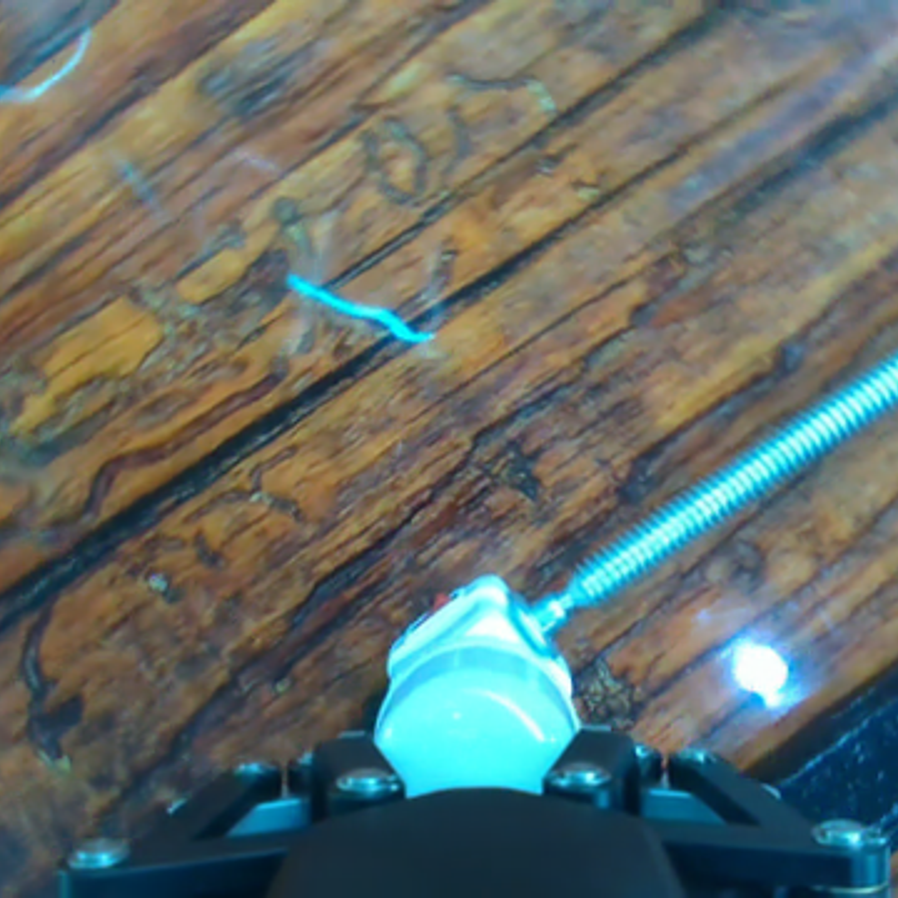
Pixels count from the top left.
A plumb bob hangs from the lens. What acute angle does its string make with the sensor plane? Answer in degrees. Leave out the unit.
85

